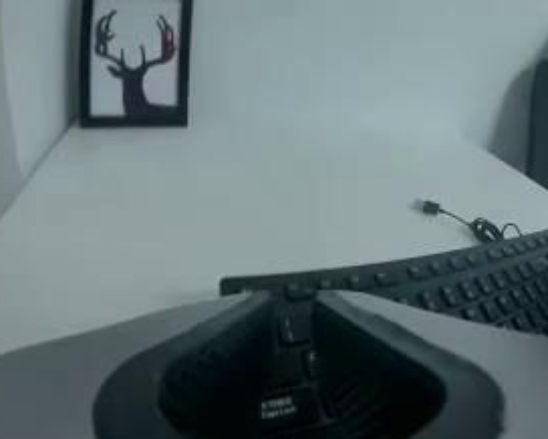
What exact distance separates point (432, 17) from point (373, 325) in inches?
23.46

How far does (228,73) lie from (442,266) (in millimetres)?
389

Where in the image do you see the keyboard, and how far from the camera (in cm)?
(496, 278), 21.9 cm

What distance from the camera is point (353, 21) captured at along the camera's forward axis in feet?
1.368

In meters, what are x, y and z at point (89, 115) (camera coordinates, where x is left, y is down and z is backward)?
(0.250, -0.127, -0.360)

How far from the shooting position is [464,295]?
204 millimetres

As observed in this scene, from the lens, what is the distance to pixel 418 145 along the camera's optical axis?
520 millimetres

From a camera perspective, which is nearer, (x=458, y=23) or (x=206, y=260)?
(x=206, y=260)

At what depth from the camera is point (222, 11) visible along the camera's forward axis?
14.41 inches

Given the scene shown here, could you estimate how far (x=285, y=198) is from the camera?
324 mm

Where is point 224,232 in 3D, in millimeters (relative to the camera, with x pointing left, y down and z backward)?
(43, 12, -269)

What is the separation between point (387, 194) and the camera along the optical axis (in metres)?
0.362

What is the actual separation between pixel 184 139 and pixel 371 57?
1.156ft

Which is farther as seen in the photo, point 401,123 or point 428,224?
point 401,123

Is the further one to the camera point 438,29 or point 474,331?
point 438,29

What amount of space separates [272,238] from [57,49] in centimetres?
34.1

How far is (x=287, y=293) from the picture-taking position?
0.608ft

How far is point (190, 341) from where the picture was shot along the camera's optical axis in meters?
0.084
